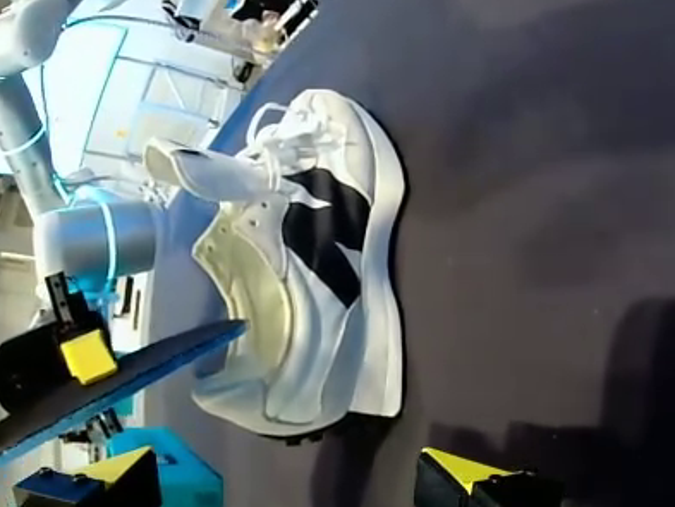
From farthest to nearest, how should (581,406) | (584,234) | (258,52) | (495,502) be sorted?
(258,52), (584,234), (581,406), (495,502)

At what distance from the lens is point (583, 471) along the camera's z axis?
0.119 m

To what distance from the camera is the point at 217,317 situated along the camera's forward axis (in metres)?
0.506

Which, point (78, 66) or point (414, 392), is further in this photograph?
point (78, 66)

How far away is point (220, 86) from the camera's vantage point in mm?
3026

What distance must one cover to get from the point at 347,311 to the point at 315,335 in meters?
0.028

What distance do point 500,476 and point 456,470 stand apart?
0.044ft

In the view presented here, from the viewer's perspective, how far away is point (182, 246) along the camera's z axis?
77.9cm

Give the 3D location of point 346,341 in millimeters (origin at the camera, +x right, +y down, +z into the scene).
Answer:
(5, 51, 208)

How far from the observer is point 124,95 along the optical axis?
288.4 centimetres

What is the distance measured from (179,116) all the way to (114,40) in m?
1.628

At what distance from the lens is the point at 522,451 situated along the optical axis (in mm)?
148

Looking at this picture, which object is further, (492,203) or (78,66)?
(78,66)

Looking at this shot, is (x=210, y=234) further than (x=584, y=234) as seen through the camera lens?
Yes

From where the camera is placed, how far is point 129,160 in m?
3.454

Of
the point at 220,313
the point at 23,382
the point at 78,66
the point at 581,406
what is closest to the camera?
the point at 581,406

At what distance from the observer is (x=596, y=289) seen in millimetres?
143

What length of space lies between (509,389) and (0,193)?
7.443 m

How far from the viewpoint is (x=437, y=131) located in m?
0.249

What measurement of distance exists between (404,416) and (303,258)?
0.391 ft

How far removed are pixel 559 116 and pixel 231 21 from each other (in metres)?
3.059

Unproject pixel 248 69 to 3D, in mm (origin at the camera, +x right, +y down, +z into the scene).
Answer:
(-839, -1940, 3350)

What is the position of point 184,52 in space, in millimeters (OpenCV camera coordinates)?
(-1418, -2104, 3034)
